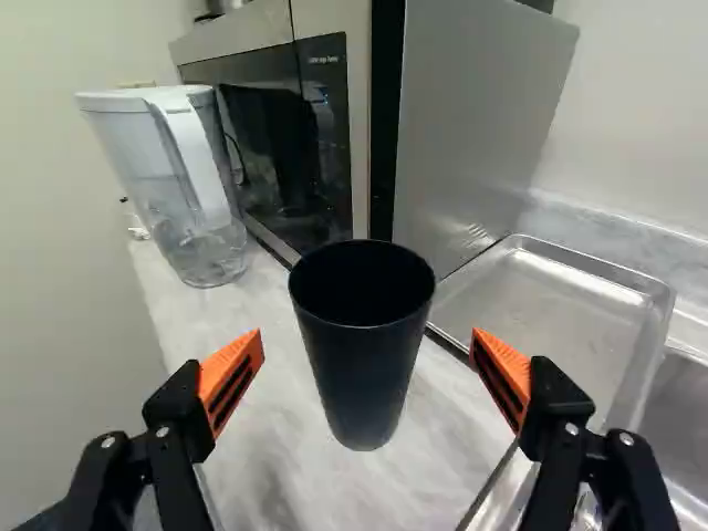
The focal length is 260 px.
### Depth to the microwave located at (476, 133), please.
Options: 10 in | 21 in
10 in

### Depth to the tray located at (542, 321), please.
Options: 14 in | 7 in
14 in

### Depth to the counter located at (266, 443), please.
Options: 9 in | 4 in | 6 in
9 in

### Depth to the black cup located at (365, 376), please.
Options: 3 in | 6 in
6 in

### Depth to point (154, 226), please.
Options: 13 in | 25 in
13 in

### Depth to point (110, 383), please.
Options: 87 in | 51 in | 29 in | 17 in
29 in

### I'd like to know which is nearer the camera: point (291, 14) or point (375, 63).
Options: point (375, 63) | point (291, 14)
point (375, 63)

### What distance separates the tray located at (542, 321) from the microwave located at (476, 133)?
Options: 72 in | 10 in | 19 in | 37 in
10 in

